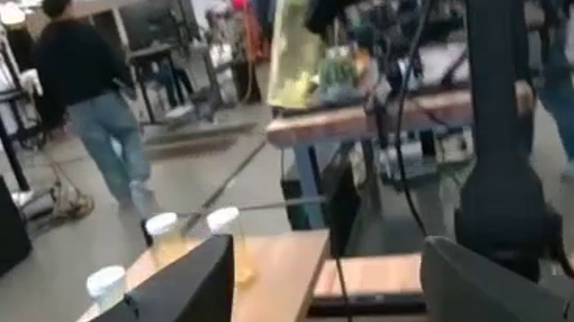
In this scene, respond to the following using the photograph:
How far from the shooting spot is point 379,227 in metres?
2.345

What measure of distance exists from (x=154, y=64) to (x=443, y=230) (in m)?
4.305

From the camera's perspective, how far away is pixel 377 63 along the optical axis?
5.560 feet

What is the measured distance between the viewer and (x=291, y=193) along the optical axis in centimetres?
187.3

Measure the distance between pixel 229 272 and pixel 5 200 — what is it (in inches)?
141.26

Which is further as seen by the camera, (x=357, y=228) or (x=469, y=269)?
(x=357, y=228)

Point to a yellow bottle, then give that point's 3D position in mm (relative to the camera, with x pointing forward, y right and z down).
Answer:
[294, 44], at (197, 3, -45)

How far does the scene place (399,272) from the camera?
63.6 centimetres

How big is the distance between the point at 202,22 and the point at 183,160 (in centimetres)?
176.4

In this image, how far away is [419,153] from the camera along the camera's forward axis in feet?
8.592

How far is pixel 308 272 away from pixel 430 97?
1.192 meters

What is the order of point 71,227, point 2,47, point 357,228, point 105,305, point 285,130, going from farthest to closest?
point 2,47 > point 71,227 > point 357,228 > point 285,130 > point 105,305

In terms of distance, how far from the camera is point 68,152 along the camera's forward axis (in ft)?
17.612

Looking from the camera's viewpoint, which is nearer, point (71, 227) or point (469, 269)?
point (469, 269)

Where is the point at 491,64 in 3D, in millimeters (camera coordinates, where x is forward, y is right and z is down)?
(443, 180, -84)

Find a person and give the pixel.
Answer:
[97, 99]

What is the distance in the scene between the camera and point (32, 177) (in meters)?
4.381

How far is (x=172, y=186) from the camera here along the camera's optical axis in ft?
12.787

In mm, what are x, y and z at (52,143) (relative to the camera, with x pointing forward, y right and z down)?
(5463, -2523, -191)
